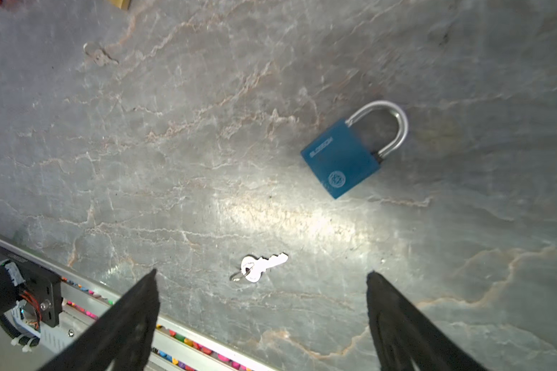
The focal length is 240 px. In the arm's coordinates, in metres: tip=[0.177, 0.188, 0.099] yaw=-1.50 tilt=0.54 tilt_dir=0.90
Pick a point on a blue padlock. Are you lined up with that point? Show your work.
Blue padlock: pixel (342, 163)
Spot straight below the gripper: (309, 209)
Error right in the image: about 0.023 m
Error up in the image: about 0.035 m
Image right, in the arm's axes = (cos(yaw), sin(yaw)) = (cos(-1.50), sin(-1.50)) = (0.071, -0.997)
Image up, in the arm's axes = (-sin(yaw), cos(yaw)) = (0.997, 0.071)
Move = error right * image right + error up * image up = 0.023 * (0.071, -0.997) + 0.035 * (0.997, 0.071) = (0.037, -0.020) m
Goal = tip + move = (0.177, 0.188) + (0.037, -0.020) = (0.214, 0.168) m
Distance to move = sqrt(0.037^2 + (-0.020)^2) = 0.042 m
Lined up (within 0.02 m)? 0.042 >= 0.02, so no
